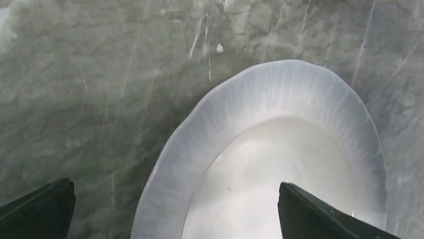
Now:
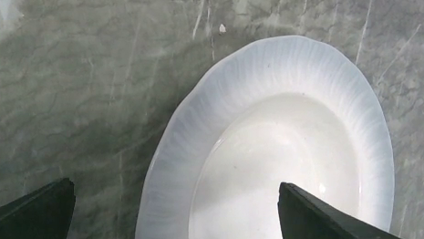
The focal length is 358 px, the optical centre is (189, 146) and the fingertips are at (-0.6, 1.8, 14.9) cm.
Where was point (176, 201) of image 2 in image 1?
[169, 219]
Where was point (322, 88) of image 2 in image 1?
[319, 111]
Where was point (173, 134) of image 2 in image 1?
[170, 153]
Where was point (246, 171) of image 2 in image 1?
[241, 191]
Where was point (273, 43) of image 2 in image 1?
[272, 67]
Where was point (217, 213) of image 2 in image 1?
[209, 234]
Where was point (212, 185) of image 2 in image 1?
[206, 206]
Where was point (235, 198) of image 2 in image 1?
[229, 219]
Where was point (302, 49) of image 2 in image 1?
[300, 74]
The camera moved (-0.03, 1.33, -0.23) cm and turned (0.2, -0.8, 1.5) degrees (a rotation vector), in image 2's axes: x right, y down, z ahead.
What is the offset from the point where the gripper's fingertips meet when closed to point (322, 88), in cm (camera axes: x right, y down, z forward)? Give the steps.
In image 1: (319, 111)
Lens distortion: small
Corrected for the turn = (319, 111) rotated by (-0.2, 0.8, -1.5) degrees = (324, 109)
Parallax in y = 109 − 88 = 21 px
Pixels from centre = 109 − 146 = -37 px
Depth = (focal length × move down − pixels from centre × move ahead) ÷ parallax = (358 × 1.33 − (-37) × (-0.23)) ÷ 21 = (476.14 − 8.51) ÷ 21 = 467.63 ÷ 21 = 22.3 cm
Right of the camera = (x − centre x) × depth ÷ focal length = (322 − 189) × 22.3 ÷ 358 = 8.3 cm
Down from the camera = (y − centre y) × depth ÷ focal length = (88 − 146) × 22.3 ÷ 358 = -3.6 cm
Offset = (right, down, depth) − fingertips = (8.3, -3.6, 22.3) − (-0.6, 1.8, 14.9) = (8.9, -5.4, 7.4) cm
If I closed now, would that point be between the fingertips? no
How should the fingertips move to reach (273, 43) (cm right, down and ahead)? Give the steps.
In image 1: (272, 67)
Lens distortion: small
Corrected for the turn = (272, 67) rotated by (-0.2, 0.8, -1.5) degrees = (275, 66)
Parallax in y = 66 − 43 = 23 px
Pixels from centre = 66 − 146 = -80 px
Depth = (focal length × move down − pixels from centre × move ahead) ÷ parallax = (358 × 1.33 − (-80) × (-0.23)) ÷ 23 = (476.14 − 18.4) ÷ 23 = 457.74 ÷ 23 = 19.9 cm
Right of the camera = (x − centre x) × depth ÷ focal length = (273 − 189) × 19.9 ÷ 358 = 4.7 cm
Down from the camera = (y − centre y) × depth ÷ focal length = (43 − 146) × 19.9 ÷ 358 = -5.7 cm
Offset = (right, down, depth) − fingertips = (4.7, -5.7, 19.9) − (-0.6, 1.8, 14.9) = (5.3, -7.5, 5.0) cm
If I closed now, would that point be between the fingertips? no
